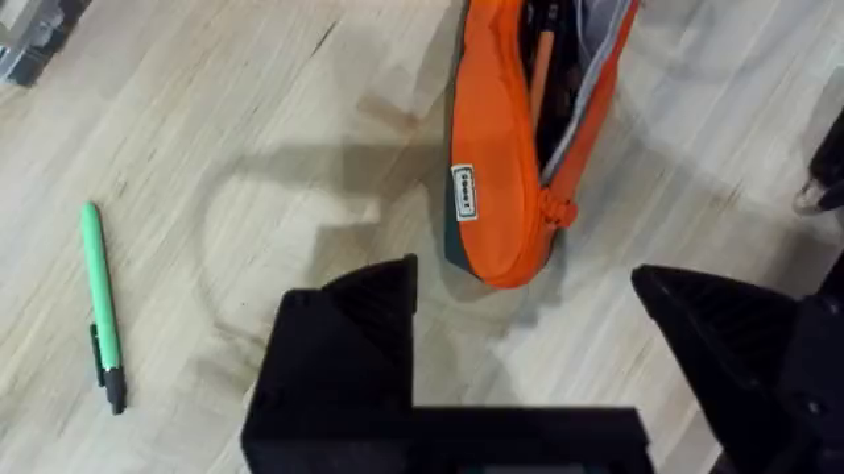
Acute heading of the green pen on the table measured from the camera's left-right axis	83 degrees
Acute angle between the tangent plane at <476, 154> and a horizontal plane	62 degrees
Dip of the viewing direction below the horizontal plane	81 degrees
